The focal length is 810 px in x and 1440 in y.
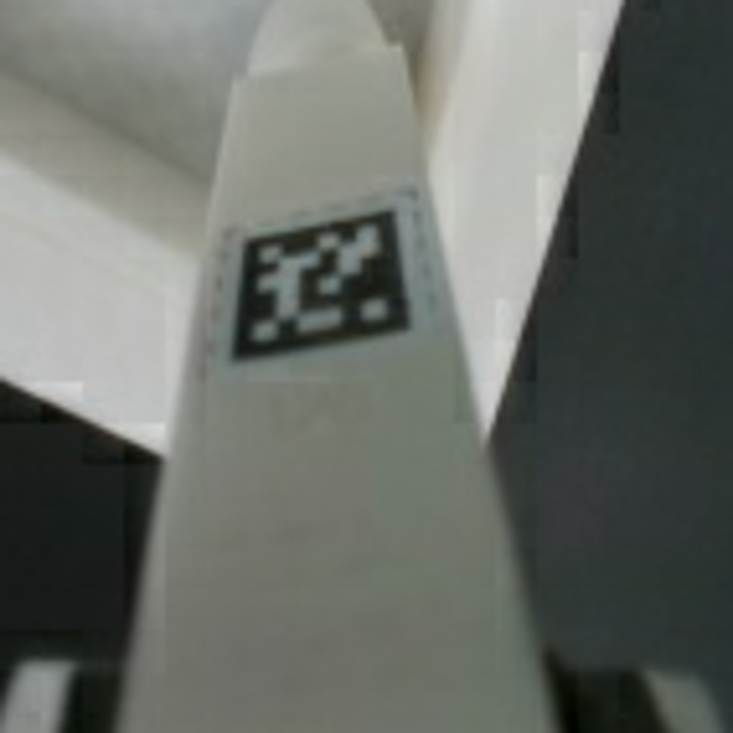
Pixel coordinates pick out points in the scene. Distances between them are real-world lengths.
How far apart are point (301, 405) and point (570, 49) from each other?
0.09 metres

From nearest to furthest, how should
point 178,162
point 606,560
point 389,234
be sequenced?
1. point 389,234
2. point 178,162
3. point 606,560

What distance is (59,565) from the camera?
0.21m

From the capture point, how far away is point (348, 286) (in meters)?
0.10

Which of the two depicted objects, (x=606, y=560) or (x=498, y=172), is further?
(x=606, y=560)

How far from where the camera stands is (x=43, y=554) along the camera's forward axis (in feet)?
0.69

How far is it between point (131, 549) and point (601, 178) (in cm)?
13.0

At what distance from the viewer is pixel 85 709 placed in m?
0.08

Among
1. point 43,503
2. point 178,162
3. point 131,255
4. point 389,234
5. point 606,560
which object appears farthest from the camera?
point 606,560

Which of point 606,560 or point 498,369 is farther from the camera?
point 606,560

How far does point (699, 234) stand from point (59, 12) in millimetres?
154

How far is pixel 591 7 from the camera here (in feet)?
0.52

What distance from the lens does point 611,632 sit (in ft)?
0.78

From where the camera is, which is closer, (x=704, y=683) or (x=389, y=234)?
(x=389, y=234)

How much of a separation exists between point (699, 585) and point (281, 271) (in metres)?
0.17

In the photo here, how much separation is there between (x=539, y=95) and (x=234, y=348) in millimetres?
87

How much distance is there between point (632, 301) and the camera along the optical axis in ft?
0.69

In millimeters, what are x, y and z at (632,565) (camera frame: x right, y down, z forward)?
(72, 30, 232)

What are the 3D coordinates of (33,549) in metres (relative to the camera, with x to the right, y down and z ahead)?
(-0.088, 0.027, 0.211)

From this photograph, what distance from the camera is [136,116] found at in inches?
7.15

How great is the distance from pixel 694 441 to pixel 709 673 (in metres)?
0.05

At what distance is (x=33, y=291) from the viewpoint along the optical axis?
0.16 metres

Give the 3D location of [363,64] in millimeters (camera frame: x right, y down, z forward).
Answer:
(0, -29, 138)
